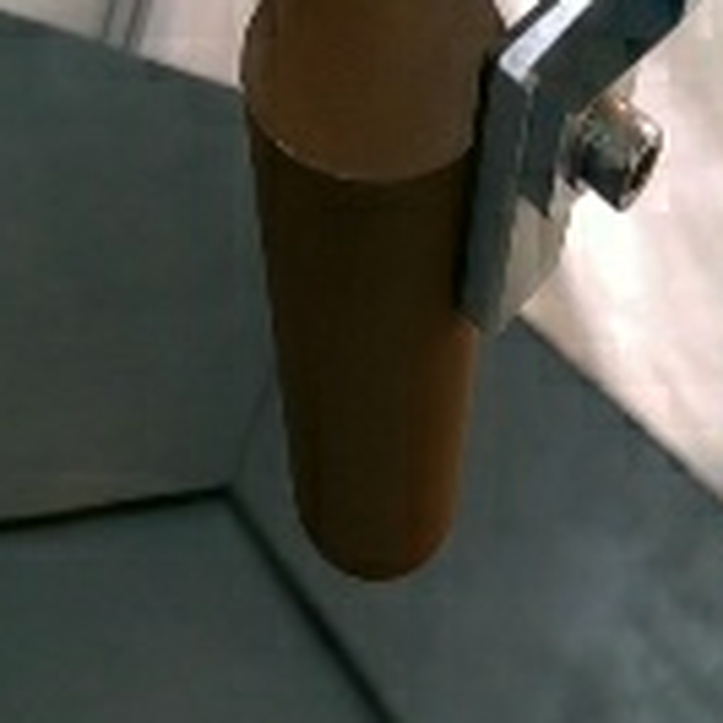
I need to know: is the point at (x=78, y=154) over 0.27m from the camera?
Yes.
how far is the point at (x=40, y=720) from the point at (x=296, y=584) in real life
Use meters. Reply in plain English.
The distance from the point at (x=296, y=584) to the point at (x=40, y=720) is 0.18m.
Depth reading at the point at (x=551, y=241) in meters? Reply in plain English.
From where the picture was taken, the point at (x=551, y=241) is about 0.12m away.
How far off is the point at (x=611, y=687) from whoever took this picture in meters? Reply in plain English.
In this image, the depth of the point at (x=611, y=687) is roughly 0.45m.
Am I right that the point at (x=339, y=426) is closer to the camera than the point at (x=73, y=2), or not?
Yes.
